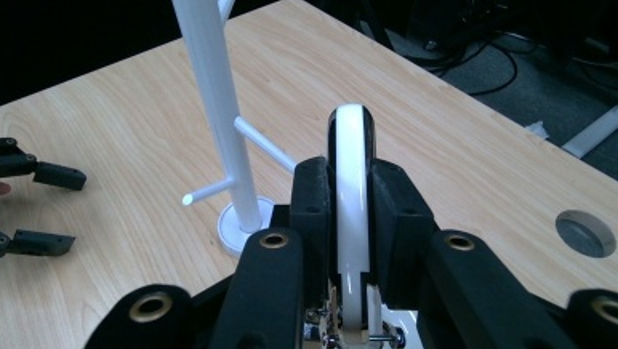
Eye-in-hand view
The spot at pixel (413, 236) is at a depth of 75 mm.
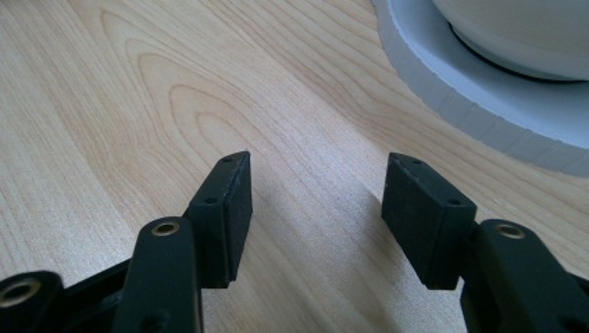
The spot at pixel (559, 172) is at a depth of 116 mm.
